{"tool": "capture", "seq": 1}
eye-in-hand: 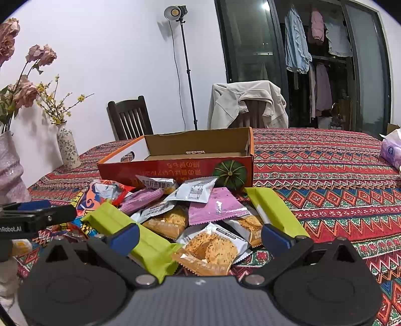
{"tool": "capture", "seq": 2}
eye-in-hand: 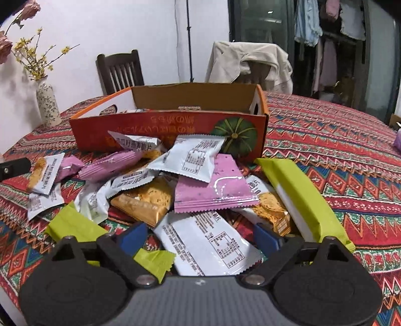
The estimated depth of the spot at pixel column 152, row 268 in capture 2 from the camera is 108 mm.
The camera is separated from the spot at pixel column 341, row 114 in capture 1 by 2817 mm.
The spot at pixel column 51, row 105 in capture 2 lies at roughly 437 mm from the camera.
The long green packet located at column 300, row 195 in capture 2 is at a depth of 151 mm.
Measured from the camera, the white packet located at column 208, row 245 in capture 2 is 136 mm away.
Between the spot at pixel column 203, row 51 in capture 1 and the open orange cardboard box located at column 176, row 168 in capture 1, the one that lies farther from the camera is the spot at pixel column 203, row 51 in capture 1.
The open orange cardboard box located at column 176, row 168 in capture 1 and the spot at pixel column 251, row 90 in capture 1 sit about 1079 mm from each other.
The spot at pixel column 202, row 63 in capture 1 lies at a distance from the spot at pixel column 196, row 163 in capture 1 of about 1844 mm.
